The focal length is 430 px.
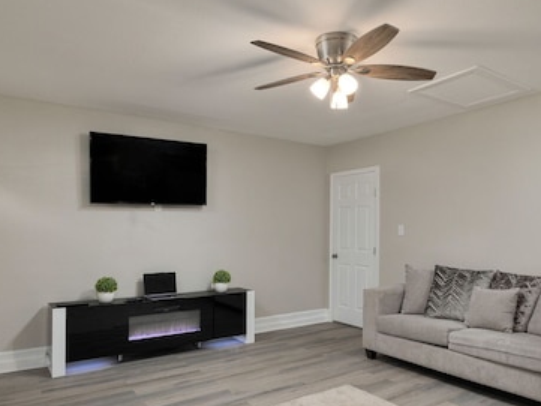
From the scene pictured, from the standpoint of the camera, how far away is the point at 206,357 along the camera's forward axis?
4209 mm

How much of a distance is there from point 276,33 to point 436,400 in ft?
9.13

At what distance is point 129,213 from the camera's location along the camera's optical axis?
15.2 ft

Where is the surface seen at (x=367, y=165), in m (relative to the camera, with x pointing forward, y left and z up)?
(5.39, -1.25, 0.47)

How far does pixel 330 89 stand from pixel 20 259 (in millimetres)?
3225

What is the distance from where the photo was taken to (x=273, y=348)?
449cm

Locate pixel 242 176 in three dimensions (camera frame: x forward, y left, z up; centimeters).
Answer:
(533, 33, 32)

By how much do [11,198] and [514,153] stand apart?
15.1 ft

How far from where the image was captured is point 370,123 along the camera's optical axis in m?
4.81

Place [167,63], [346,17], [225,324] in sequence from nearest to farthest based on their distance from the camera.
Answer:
[346,17]
[167,63]
[225,324]

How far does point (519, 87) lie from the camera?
11.6 feet

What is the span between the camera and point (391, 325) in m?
3.82

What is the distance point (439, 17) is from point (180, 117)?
299cm

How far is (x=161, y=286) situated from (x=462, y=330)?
2.99 meters

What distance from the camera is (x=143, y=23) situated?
2.66 meters

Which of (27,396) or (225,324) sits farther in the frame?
(225,324)

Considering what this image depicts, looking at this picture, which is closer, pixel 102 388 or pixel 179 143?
pixel 102 388

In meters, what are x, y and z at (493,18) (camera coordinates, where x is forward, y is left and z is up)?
(2.44, -1.29, 1.05)

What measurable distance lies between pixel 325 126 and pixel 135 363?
3177 mm

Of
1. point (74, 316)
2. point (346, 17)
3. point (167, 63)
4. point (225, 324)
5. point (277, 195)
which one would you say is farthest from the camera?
point (277, 195)

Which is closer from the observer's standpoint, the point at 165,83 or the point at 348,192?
the point at 165,83

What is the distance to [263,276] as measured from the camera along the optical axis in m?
5.39

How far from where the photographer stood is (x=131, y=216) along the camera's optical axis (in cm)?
464
